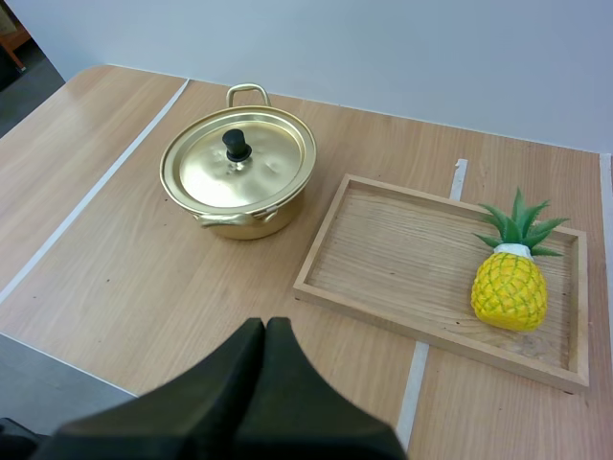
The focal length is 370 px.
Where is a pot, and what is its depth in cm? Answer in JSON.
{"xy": [237, 168], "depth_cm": 38.7}
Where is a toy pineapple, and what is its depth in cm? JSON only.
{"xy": [510, 289], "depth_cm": 30.2}
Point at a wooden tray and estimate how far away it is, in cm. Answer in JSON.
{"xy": [395, 258], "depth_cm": 38.9}
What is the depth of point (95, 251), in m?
0.43
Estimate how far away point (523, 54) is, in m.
0.40
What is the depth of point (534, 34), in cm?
37.9
